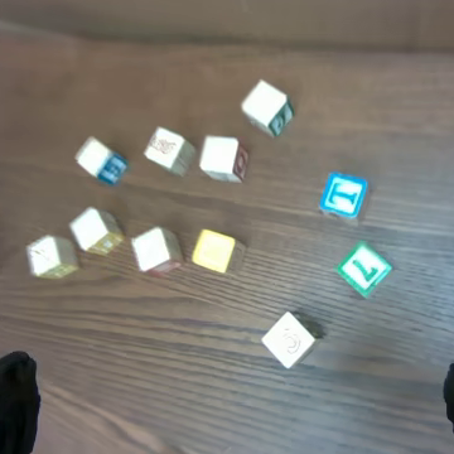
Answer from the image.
What horizontal direction, left or right, takes the yellow cube seen at (220, 250) to the green-edged cube seen at (365, 269) in this picture?
[A] left [B] right
Answer:
B
To bring the green-edged cube seen at (365, 269) to the red-marked white cube seen at (225, 157), is the motion to the right or to the left in the image?
[A] left [B] right
Answer:
A
In camera terms, the target is the yellow cube seen at (220, 250): what left/right, up/down and forward/back move should the whitish cube seen at (267, 107) make to get there?
[A] 0.040 metres to the right / 0.120 metres down / 0.014 metres back [B] 0.040 metres to the left / 0.120 metres down / 0.014 metres back [C] 0.040 metres to the left / 0.120 metres up / 0.014 metres back [D] 0.040 metres to the right / 0.120 metres up / 0.014 metres back
Answer:
B
